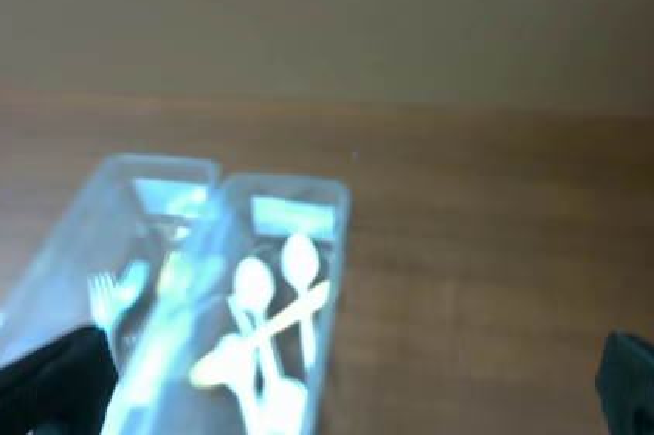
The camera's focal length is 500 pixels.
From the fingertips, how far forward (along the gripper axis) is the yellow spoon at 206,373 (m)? Approx. 0.262 m.
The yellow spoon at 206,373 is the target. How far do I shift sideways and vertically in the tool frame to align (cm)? 13.6 cm left / 28.6 cm down.
